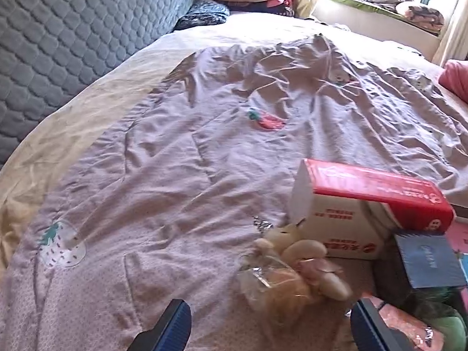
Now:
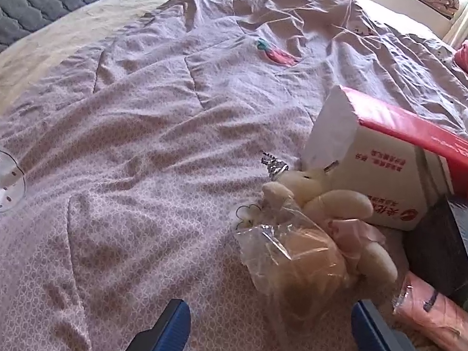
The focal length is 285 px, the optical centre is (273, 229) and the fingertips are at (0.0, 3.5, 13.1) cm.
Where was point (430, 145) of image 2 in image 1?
[374, 196]
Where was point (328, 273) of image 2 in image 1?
[295, 294]
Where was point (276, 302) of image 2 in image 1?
[265, 315]
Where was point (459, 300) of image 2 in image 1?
[408, 308]
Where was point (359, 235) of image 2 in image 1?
[316, 269]
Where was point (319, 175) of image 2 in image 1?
[292, 230]
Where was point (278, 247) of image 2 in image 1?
[262, 281]
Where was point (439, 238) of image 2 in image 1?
[391, 263]
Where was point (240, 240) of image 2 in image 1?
[240, 278]
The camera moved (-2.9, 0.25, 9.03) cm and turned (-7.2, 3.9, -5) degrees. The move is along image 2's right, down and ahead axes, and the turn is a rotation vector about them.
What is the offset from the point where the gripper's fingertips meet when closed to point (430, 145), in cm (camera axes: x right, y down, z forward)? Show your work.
In image 1: (374, 196)
Lens distortion: too large to triangulate
Estimated depth: about 17.7 cm
Right of the camera: about 11.4 cm
Down from the camera: about -6.1 cm
Offset = (right, down, depth) - fingertips = (11.4, -6.1, 17.7) - (0.0, 3.5, 13.1) = (11.4, -9.6, 4.6) cm
Between the fingers? no
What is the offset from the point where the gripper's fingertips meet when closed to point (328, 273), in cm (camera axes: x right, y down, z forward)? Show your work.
In image 1: (295, 294)
Lens distortion: small
With the camera's turn undone = (295, 294) rotated by (7.2, -3.9, 5) degrees = (271, 258)
Parallax in x = 271 - 328 = -57 px
Pixels from centre = 271 - 273 = -2 px
Depth = (focal length * move right - pixels from centre * move ahead) / parallax = (285 * (-2.9) - (-2) * 9.03) / (-57) = (-826.5 - (-18.06)) / (-57) = -808.44 / (-57) = 14.2 cm
Right of the camera = (x - centre x) * depth / focal length = (328 - 273) * 14.2 / 285 = 2.7 cm
Down from the camera = (y - centre y) * depth / focal length = (273 - 229) * 14.2 / 285 = 2.2 cm
Offset = (right, down, depth) - fingertips = (2.7, 2.2, 14.2) - (0.0, 3.5, 13.1) = (2.7, -1.3, 1.1) cm
Between the fingers? maybe
